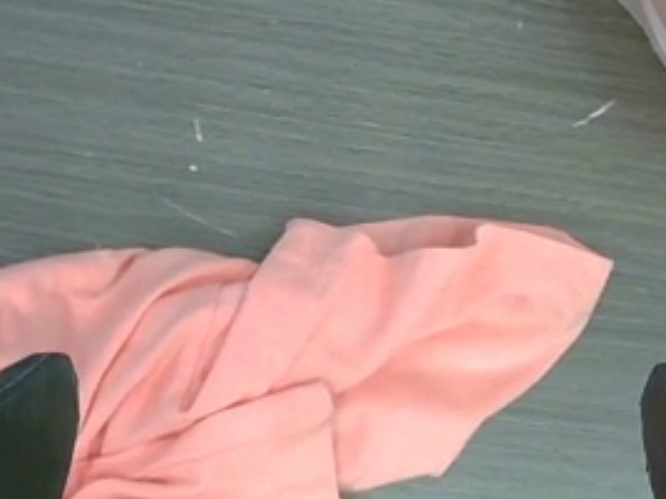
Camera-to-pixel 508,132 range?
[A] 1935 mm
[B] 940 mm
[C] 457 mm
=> [C] 457 mm
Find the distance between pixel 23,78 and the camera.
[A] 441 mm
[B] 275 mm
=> [A] 441 mm
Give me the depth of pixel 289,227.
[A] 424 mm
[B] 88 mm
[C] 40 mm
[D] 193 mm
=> [A] 424 mm
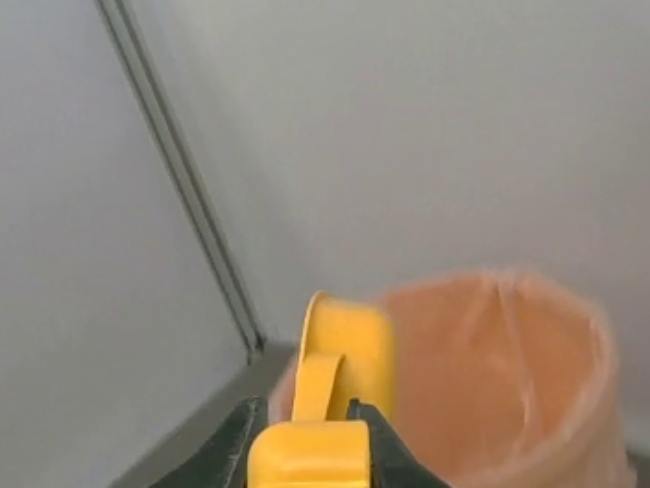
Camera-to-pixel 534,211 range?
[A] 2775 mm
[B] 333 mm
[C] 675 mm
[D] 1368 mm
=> [C] 675 mm
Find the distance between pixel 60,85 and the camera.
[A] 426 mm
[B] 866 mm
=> [B] 866 mm
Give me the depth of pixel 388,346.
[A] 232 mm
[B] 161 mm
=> [A] 232 mm
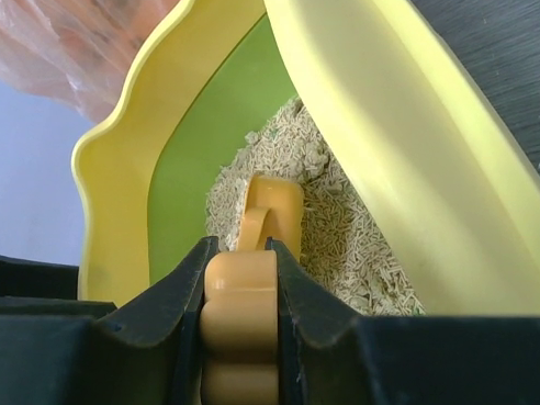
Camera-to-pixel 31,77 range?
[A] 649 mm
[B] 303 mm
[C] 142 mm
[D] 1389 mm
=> [B] 303 mm
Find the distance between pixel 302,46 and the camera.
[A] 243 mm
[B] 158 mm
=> [B] 158 mm
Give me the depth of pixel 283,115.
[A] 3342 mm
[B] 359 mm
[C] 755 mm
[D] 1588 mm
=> [B] 359 mm
